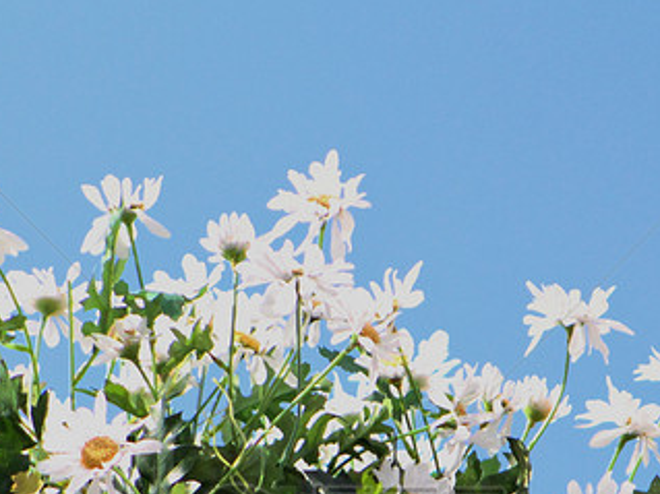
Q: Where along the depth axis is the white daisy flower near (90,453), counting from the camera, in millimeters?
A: 1520
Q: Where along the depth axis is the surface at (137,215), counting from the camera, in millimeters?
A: 1684
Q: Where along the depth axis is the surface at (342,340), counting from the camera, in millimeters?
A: 1677
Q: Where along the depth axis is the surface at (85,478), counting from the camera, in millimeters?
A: 1510
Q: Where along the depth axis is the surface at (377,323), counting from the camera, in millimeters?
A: 1707
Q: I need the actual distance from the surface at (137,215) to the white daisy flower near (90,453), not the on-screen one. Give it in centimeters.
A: 22.2
